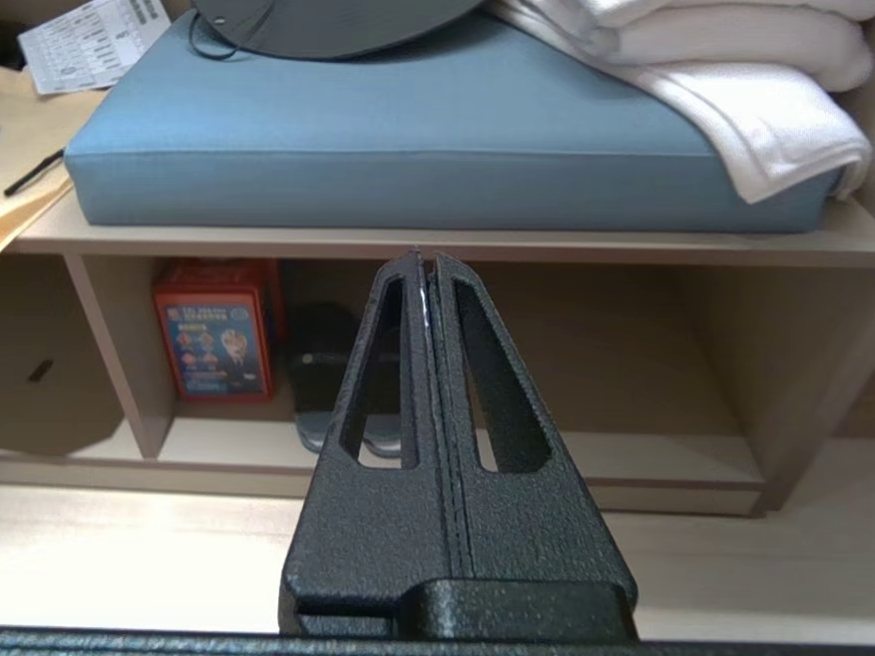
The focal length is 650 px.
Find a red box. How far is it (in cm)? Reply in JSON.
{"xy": [208, 293], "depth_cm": 81.7}
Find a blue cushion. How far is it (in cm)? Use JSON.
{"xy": [462, 131], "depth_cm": 59.5}
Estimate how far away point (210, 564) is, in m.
0.82
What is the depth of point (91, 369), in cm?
98.0
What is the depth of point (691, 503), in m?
0.84
